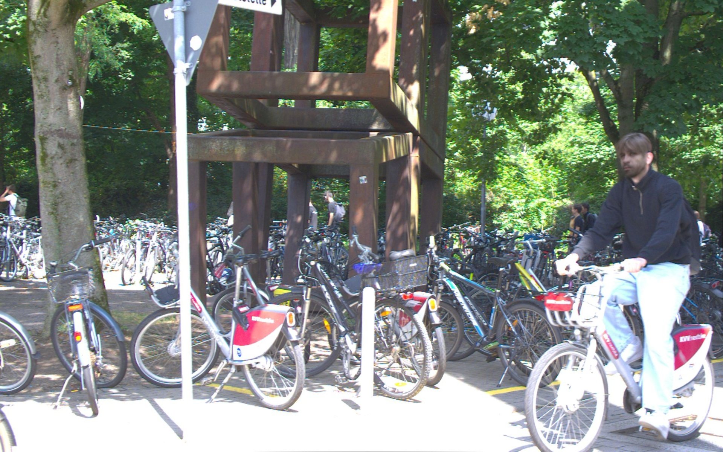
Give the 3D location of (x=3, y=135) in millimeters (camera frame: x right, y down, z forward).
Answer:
(-11921, -2863, 43273)

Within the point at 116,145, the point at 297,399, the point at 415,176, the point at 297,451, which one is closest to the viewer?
the point at 297,451

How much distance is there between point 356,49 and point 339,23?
1244mm

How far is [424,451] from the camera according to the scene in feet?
24.8

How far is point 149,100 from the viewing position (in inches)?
1627

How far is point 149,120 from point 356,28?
86.8ft

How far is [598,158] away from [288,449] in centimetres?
2989

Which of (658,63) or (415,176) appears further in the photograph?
(415,176)

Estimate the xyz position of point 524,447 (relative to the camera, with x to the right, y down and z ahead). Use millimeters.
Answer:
(987, 1343, 7716)

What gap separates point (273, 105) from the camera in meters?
16.2

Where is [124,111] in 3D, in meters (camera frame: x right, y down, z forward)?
(-7.17, -3.34, 39.49)

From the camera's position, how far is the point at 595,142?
36625 millimetres

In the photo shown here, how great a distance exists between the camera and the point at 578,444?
7.89 meters

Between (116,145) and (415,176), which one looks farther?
(116,145)

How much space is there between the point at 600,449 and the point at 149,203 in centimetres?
3747

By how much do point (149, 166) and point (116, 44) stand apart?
992 cm

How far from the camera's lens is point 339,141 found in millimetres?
15681

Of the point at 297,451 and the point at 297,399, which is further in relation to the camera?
the point at 297,399

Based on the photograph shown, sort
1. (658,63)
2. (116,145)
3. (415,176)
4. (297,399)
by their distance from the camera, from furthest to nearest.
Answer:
(116,145)
(415,176)
(658,63)
(297,399)

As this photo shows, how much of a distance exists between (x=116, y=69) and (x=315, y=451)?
33.9 metres

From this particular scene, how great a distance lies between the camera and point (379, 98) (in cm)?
1408

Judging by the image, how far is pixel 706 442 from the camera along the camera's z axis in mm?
8027

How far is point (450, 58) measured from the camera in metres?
18.3
